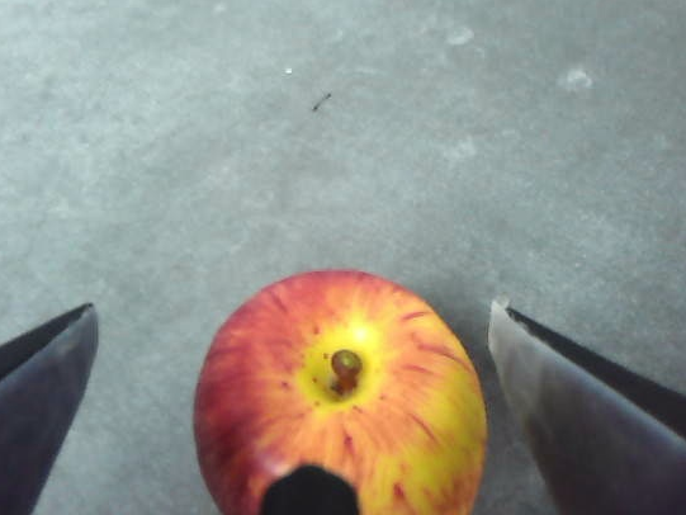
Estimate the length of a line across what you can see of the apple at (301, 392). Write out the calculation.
Real size ≈ 6.7 cm
Edge pixels: (195, 392), (481, 392)
Size in the image = 481 - 195 = 286 px
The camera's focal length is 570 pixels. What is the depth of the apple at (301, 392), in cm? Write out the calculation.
Distance = focal length · real size / size in the image = 570 · 6.7 / 286 = 13.4 cm
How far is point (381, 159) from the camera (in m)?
0.25
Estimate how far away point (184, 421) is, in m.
0.19
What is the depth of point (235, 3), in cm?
35.3
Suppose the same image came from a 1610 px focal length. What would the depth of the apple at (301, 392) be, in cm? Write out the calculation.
Distance = focal length · real size / size in the image = 1610 · 6.7 / 286 = 37.7 cm
